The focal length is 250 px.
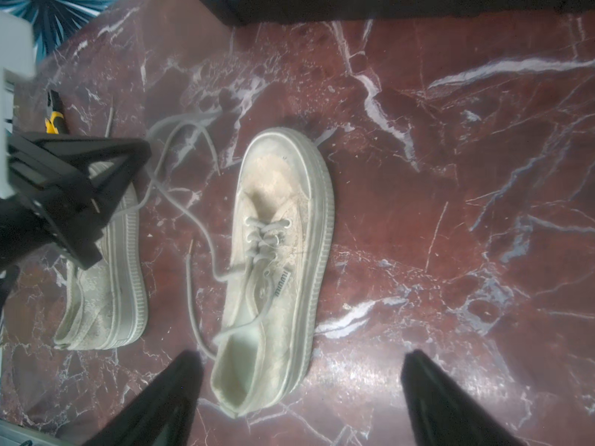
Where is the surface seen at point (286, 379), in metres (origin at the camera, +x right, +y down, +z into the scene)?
(-0.009, 0.129, 0.224)

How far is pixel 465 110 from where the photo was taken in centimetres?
21.6

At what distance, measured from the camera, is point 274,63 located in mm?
301

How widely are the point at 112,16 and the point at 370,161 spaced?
0.543m

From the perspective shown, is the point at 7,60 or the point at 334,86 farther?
the point at 334,86

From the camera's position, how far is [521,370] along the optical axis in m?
0.191

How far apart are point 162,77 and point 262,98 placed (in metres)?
0.193

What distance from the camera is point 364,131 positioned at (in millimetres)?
252

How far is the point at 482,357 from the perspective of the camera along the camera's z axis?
0.202 meters

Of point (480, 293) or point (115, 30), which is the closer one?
point (480, 293)

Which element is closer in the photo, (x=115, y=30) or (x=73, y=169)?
(x=73, y=169)

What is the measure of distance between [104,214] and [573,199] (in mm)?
366

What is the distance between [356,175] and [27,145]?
0.255 meters

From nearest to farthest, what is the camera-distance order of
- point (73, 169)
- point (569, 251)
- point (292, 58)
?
point (73, 169) → point (569, 251) → point (292, 58)

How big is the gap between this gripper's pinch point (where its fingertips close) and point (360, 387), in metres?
0.182

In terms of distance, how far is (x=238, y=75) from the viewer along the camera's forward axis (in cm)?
32.2

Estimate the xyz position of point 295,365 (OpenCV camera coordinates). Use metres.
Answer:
(-0.001, 0.122, 0.233)

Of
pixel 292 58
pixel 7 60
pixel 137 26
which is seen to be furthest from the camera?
pixel 137 26

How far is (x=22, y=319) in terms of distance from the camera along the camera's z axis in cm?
51.4

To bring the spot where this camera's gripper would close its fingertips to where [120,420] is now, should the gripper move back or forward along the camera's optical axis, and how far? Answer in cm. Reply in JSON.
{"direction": "back", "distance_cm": 3.1}

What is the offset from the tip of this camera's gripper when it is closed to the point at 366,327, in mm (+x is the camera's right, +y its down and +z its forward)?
(64, 44, 145)

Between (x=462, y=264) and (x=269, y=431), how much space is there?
0.835 ft

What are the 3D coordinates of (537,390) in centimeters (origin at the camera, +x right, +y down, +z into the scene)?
(17.9, 11.7, 18.7)

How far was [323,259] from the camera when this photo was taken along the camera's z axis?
251 mm

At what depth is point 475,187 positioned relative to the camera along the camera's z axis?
210 mm

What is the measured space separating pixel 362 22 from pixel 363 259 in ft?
0.754

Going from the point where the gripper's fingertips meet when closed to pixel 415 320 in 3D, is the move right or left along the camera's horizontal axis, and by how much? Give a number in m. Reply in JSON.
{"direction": "right", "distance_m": 0.104}
